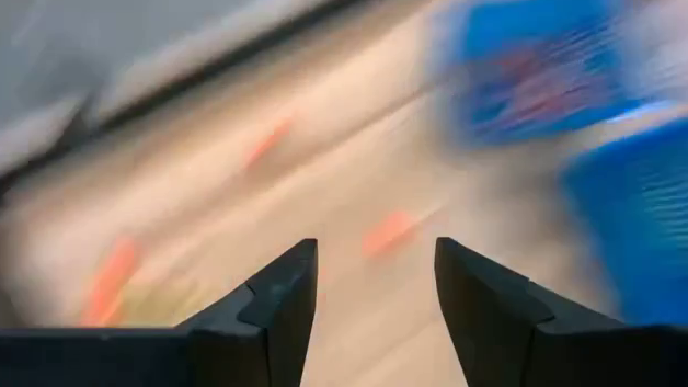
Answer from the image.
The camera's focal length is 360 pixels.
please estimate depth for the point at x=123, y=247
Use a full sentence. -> From the lens, the point at x=123, y=247 is about 26.6 centimeters away.
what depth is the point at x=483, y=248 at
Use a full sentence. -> From where the picture was taken, the point at x=483, y=248 is about 28.1 centimeters away.
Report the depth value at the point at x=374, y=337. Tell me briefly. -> The scene depth at the point at x=374, y=337 is 26.6 centimeters.
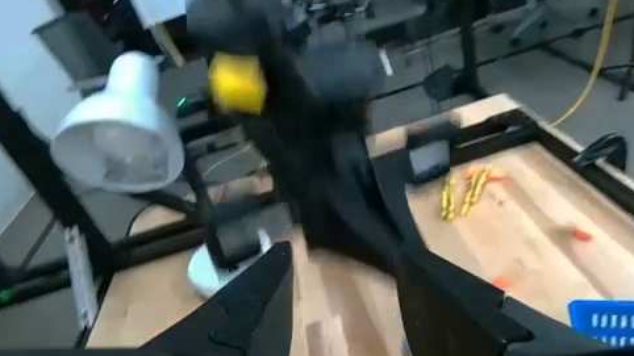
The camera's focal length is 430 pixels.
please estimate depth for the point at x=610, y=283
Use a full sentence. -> From the lens, the point at x=610, y=283 is about 43.9 centimeters away.
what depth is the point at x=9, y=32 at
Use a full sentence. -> From where the picture was taken, the point at x=9, y=32 is about 273.4 centimeters away.
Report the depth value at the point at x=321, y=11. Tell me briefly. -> The scene depth at the point at x=321, y=11 is 110.6 centimeters.
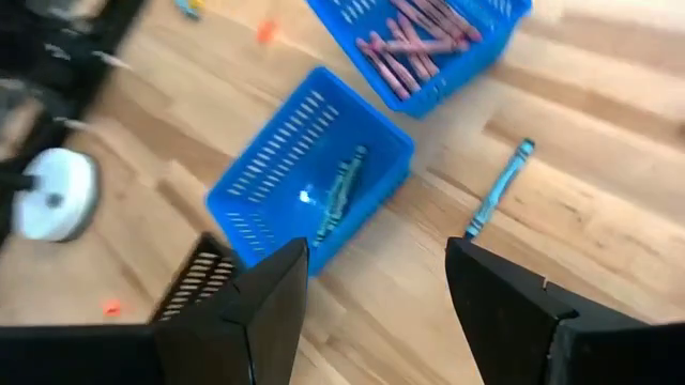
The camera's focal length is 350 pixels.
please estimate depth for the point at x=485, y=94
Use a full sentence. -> From the lens, the point at x=485, y=94 is about 27.7 centimeters away.
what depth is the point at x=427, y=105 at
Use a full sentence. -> From where the picture was taken, the point at x=427, y=105 is about 27.9 centimeters away.
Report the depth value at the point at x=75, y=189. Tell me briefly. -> The scene depth at the point at x=75, y=189 is 43.3 centimeters.
